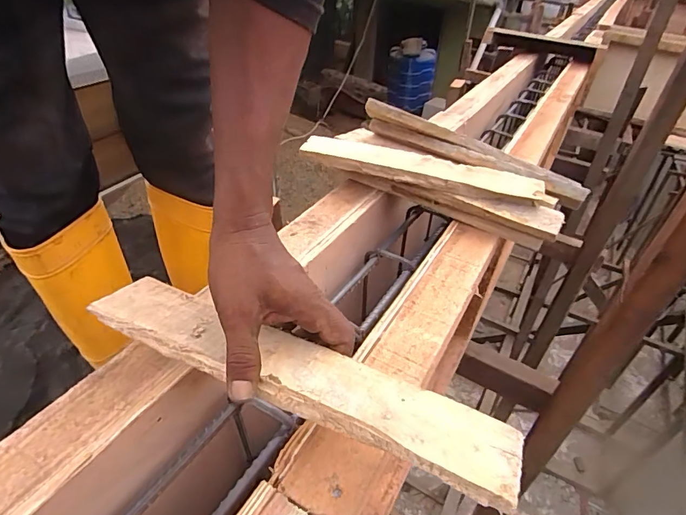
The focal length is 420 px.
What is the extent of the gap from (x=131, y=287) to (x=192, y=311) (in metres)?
0.067

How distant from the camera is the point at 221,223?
0.305m

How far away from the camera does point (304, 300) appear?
1.011 feet

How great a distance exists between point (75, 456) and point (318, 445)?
0.173m

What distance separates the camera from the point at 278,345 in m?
0.324

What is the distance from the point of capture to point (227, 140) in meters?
0.306

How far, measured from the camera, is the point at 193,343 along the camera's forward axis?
0.321m

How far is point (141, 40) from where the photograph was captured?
43.6 cm

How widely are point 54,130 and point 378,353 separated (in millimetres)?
395

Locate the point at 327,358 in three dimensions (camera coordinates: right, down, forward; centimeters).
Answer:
(-1.2, 7.7, 31.9)

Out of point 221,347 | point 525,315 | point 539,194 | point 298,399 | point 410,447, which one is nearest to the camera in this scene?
point 410,447

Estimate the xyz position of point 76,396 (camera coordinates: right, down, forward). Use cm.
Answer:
(-21.3, 11.1, 34.0)

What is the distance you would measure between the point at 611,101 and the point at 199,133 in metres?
1.683

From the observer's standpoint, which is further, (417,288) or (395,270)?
(395,270)

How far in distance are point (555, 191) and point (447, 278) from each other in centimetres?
22.5

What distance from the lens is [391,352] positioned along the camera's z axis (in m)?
0.397

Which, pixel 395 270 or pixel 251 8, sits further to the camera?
pixel 395 270

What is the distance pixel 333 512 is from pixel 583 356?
62.4cm

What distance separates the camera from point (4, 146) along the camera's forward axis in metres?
0.408

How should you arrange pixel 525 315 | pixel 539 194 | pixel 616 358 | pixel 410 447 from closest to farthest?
pixel 410 447 → pixel 539 194 → pixel 616 358 → pixel 525 315

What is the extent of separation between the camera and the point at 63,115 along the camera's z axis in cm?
44.9

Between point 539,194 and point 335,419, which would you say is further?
point 539,194

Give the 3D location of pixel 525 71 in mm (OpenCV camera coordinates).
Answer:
(612, -623, 1414)
